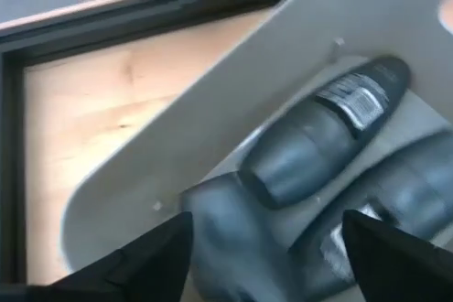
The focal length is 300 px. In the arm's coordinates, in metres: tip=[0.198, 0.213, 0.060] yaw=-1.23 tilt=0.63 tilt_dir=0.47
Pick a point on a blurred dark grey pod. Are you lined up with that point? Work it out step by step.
Blurred dark grey pod: pixel (229, 240)
Where the gripper would land if lowered vertically: (272, 225)
Offset right in the picture ≈ -0.018 m
Offset up in the picture ≈ -0.007 m
Picture right, in the arm's axes = (cos(yaw), sin(yaw)) = (cos(-1.23), sin(-1.23)) = (0.334, -0.942)
Picture up, in the arm's axes = (-sin(yaw), cos(yaw)) = (0.942, 0.334)
Move = offset right × picture right + offset up × picture up = -0.018 × (0.334, -0.942) + (-0.007) × (0.942, 0.334) = (-0.013, 0.015) m
Goal = tip + move = (0.198, 0.213) + (-0.013, 0.015) = (0.185, 0.228) m
Length of the move = √((-0.013)² + 0.015²) = 0.01985 m
Lined up (within 0.02 m)? 0.01985 < 0.02, so yes
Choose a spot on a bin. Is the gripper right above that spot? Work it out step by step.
Bin: pixel (134, 184)
Where the gripper would land if lowered vertically: (272, 225)
Offset right in the picture ≈ -0.058 m
Offset up in the picture ≈ 0.015 m
Picture right, in the arm's axes = (cos(yaw), sin(yaw)) = (cos(-1.23), sin(-1.23)) = (0.334, -0.942)
Picture up, in the arm's axes = (-sin(yaw), cos(yaw)) = (0.942, 0.334)
Move = offset right × picture right + offset up × picture up = -0.058 × (0.334, -0.942) + 0.015 × (0.942, 0.334) = (-0.005, 0.060) m
Goal = tip + move = (0.198, 0.213) + (-0.005, 0.060) = (0.193, 0.273) m
Length of the move = √((-0.005)² + 0.060²) = 0.060 m
Lined up (within 0.02 m)? 0.060 ≥ 0.02, so no
